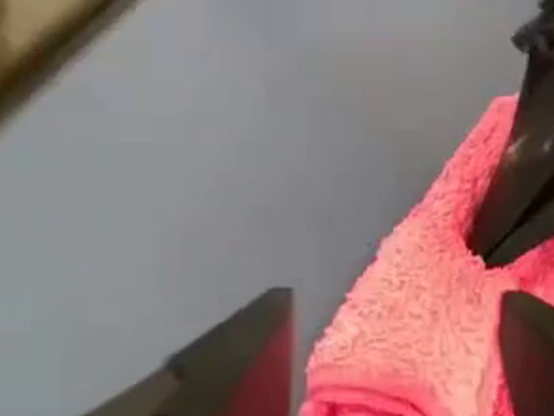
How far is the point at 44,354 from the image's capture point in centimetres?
17.7

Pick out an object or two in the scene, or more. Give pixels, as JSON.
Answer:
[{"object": "thick roll", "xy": [390, 381]}]

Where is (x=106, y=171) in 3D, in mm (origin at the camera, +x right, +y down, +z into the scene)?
(-60, -13, 224)

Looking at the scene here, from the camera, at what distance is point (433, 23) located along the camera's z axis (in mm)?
296

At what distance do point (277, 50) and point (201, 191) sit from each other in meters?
0.089

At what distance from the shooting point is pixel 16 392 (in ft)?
0.556

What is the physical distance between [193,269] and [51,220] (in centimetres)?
5.0

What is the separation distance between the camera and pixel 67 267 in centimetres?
19.7

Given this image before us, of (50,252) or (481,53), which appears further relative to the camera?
(481,53)

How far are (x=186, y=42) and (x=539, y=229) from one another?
0.171 meters

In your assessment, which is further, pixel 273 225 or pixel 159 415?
pixel 273 225

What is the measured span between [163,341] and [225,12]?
0.170 meters

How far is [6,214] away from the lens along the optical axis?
0.208 metres

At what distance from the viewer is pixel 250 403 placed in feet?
0.243

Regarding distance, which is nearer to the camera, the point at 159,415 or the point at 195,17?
the point at 159,415

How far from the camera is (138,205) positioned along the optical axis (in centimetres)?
21.5

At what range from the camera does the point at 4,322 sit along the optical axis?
0.600 feet

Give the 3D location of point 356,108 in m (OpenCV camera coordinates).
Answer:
(0.034, -0.041, 0.253)
